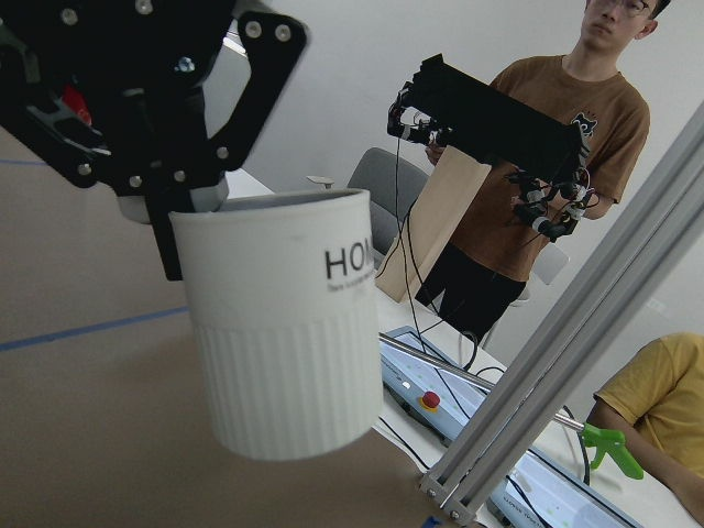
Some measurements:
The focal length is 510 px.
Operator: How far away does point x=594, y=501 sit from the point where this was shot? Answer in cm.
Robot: Estimated at 86.4 centimeters.
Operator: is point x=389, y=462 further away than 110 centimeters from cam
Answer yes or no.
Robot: no
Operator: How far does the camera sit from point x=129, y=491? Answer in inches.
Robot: Its depth is about 16.8 inches.
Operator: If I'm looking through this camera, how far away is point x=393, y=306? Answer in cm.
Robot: Approximately 125.5 centimeters.
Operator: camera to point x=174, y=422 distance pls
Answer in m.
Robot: It's about 0.509 meters away.
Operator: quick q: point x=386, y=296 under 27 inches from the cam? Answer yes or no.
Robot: no
